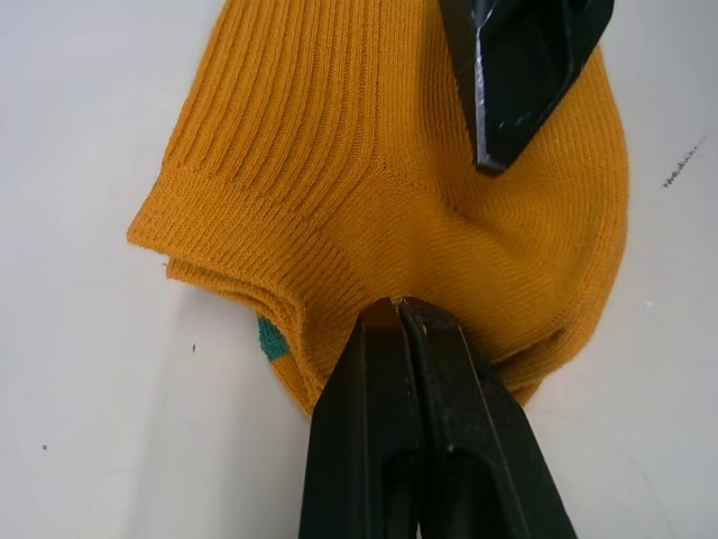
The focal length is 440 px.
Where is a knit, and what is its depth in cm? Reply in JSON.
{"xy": [320, 191], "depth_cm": 9.6}
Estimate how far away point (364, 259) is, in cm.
9.5
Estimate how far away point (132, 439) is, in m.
0.10
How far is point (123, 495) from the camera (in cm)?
9.8
